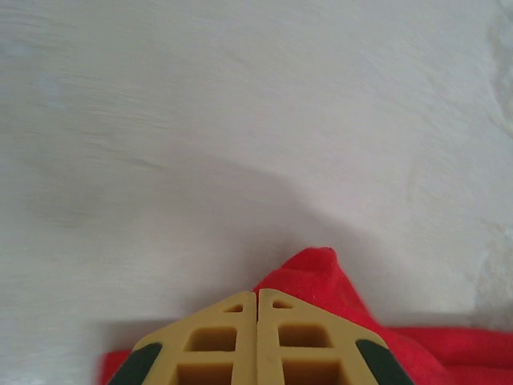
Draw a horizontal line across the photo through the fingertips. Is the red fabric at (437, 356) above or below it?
below
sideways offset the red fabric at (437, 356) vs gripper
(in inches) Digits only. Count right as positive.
+3.6
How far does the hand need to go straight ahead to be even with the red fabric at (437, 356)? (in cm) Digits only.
3.4
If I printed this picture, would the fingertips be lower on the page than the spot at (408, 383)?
no
